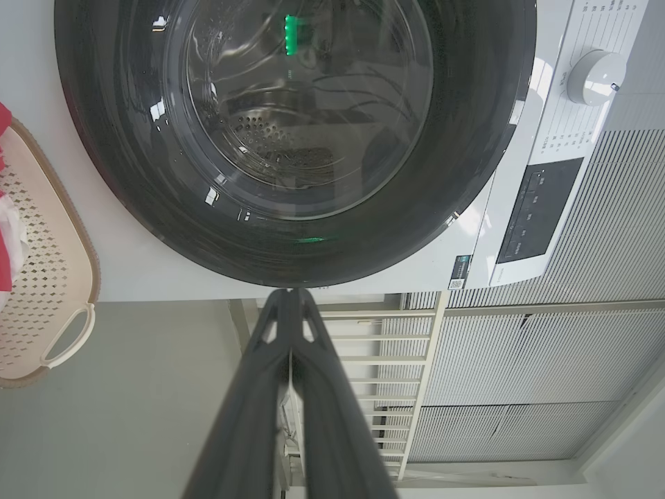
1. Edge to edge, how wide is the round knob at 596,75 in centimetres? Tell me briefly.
Looks like 5.5cm.
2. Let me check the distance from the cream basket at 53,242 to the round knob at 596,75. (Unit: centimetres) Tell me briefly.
~71.7cm
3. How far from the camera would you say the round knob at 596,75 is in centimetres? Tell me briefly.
34.4cm, roughly.
